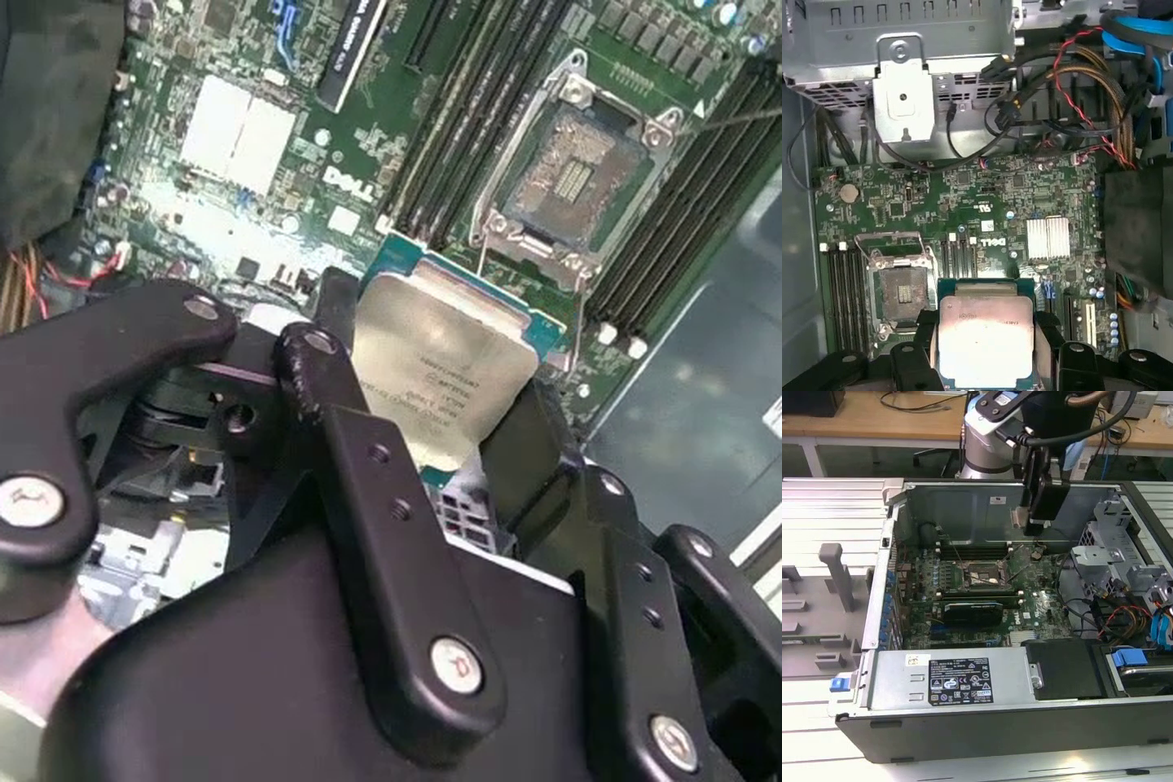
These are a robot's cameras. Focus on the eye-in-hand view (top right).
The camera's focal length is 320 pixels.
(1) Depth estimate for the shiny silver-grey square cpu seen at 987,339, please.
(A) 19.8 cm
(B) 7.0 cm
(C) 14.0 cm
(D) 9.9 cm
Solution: C
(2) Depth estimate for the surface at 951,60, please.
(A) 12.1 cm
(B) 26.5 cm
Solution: B
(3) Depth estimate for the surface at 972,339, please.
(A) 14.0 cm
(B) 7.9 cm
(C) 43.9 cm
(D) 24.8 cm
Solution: A
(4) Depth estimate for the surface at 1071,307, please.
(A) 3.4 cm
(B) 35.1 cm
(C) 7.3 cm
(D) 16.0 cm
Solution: B
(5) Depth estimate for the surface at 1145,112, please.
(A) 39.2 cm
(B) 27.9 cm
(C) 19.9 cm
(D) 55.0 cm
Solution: B
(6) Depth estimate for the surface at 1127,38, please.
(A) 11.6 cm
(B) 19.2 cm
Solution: B
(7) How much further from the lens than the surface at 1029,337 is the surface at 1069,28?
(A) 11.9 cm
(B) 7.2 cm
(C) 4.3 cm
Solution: A
